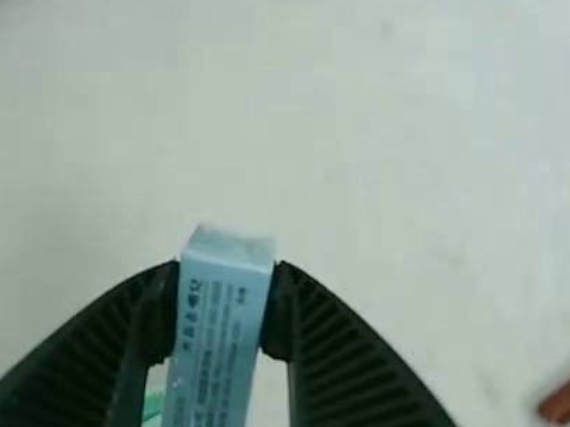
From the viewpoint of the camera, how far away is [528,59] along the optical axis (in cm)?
33.1

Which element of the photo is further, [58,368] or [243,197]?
[243,197]

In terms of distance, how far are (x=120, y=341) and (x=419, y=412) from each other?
5.0 centimetres

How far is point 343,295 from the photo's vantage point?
329mm

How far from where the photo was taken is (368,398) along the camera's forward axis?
0.317 ft

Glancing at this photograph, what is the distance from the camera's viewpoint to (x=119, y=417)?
0.096 m

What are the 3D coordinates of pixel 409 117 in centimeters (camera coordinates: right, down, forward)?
(6.6, -5.1, 33.9)

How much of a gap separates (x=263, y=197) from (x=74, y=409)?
0.261m

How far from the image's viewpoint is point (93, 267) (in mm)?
366

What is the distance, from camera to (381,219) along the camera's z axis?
333 millimetres

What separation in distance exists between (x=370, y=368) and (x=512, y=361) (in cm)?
22.8

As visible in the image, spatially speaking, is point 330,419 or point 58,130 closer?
point 330,419

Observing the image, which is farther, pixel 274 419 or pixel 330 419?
pixel 274 419

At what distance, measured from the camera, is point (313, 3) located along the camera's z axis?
14.32 inches

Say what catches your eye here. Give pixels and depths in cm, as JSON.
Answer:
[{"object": "pale blue block", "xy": [212, 382], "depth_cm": 13.6}]

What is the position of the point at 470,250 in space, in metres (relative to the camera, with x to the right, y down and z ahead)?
(0.091, 0.018, 0.321)

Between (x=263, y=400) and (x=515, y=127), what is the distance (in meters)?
0.187

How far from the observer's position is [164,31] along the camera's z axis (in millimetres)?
386
